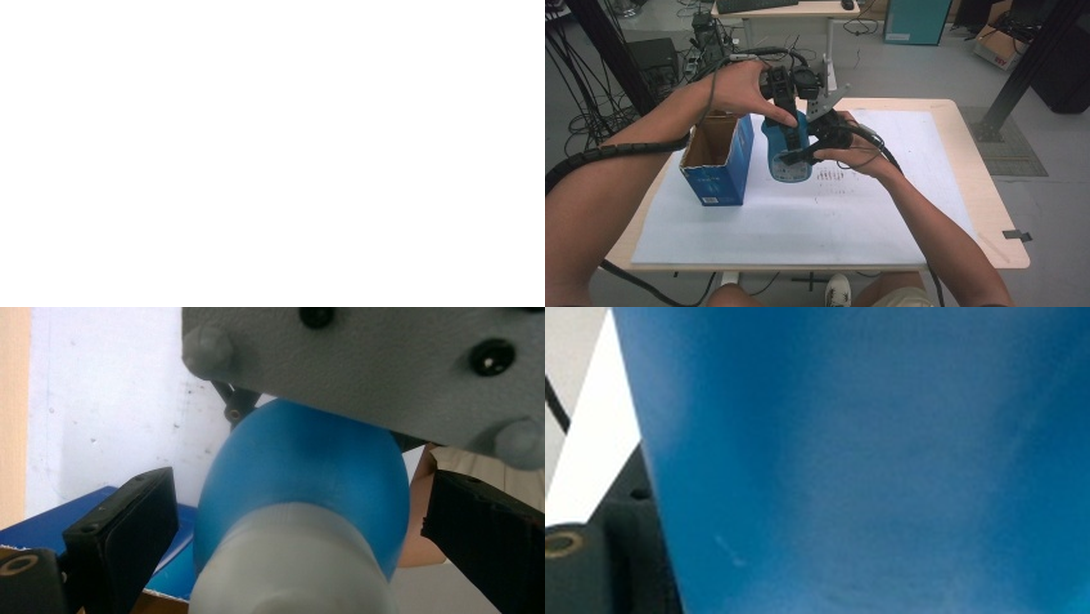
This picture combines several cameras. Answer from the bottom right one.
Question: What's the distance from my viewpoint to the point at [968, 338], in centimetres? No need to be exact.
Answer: 4

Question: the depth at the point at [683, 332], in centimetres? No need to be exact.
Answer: 4

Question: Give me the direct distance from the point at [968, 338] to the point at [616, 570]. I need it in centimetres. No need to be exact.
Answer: 6

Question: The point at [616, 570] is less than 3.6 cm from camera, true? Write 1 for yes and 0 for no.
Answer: 0

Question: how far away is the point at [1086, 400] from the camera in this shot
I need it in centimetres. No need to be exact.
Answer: 4

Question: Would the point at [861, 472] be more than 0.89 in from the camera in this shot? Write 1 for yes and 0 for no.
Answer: 1

